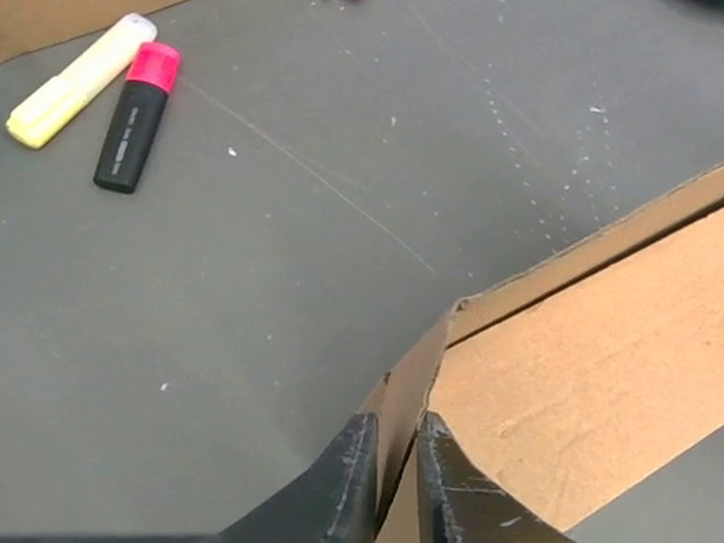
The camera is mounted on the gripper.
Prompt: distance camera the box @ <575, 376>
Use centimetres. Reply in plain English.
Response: The camera sees the box @ <575, 376> at a depth of 19.0 cm.

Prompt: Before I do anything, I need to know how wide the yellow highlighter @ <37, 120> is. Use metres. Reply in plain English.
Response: The yellow highlighter @ <37, 120> is approximately 0.024 m in width.

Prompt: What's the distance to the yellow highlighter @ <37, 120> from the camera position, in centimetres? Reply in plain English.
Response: The yellow highlighter @ <37, 120> sits 37.7 cm from the camera.

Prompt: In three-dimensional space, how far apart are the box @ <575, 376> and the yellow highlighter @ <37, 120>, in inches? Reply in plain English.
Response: The distance separating the box @ <575, 376> and the yellow highlighter @ <37, 120> is roughly 13.8 in.

